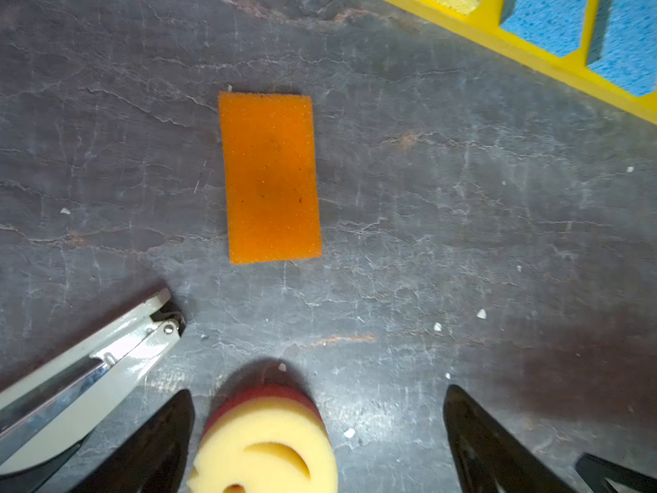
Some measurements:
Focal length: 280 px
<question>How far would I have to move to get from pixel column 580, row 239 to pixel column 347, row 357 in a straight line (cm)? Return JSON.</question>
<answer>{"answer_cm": 27.5}</answer>
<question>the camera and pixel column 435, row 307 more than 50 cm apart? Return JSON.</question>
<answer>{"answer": false}</answer>
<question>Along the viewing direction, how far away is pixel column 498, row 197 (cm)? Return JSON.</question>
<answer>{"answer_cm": 27.6}</answer>
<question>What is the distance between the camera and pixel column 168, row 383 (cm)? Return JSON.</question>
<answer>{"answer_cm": 20.3}</answer>
